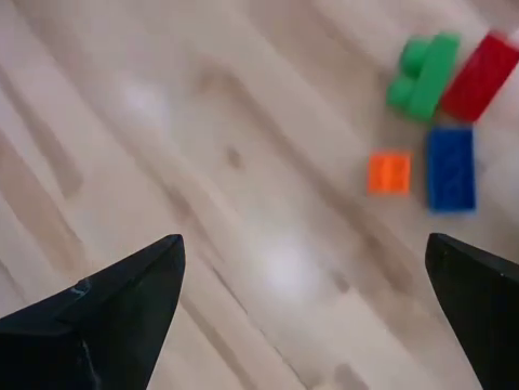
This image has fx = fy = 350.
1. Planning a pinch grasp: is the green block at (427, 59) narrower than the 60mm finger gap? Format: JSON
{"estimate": true}
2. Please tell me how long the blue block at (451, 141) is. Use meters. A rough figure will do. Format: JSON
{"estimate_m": 0.06}
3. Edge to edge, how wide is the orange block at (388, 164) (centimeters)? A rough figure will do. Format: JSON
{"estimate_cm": 3}
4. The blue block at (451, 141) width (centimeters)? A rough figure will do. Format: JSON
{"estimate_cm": 3}
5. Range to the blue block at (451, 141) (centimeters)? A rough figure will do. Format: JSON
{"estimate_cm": 27}
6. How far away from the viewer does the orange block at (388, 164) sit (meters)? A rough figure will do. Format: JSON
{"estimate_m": 0.28}
